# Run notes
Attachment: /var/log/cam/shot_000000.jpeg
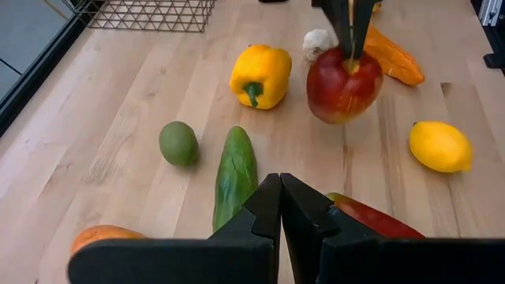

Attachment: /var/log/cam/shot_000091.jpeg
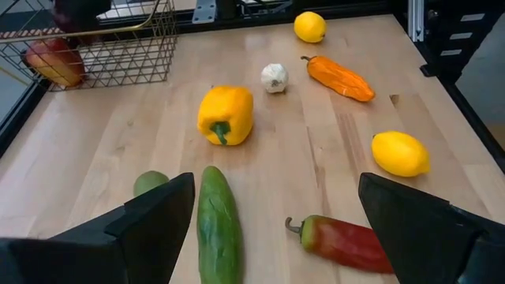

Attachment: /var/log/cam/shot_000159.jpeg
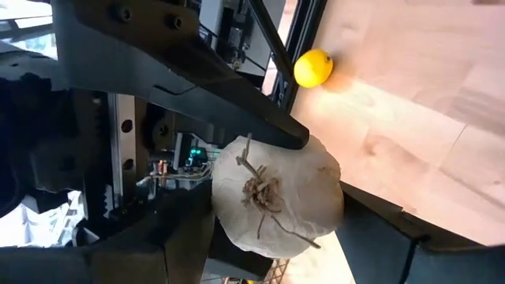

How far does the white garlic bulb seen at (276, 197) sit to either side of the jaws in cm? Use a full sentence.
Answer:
The side offset from the fingertips to the white garlic bulb seen at (276, 197) works out to 0.3 cm left.
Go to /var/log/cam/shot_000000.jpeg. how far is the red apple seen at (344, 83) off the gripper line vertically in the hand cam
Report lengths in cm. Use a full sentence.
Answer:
Seen from the wrist camera, the red apple seen at (344, 83) sits off the gripper axis vertically, at 2.7 cm up.
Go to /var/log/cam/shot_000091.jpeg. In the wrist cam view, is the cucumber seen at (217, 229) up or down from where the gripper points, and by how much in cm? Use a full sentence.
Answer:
Looking through the wrist camera, the vertical separation between the gripper's forward line and the cucumber seen at (217, 229) is 11.8 cm down.
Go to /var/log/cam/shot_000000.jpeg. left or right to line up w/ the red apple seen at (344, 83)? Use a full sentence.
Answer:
Relative to the gripper, the red apple seen at (344, 83) is on the right.
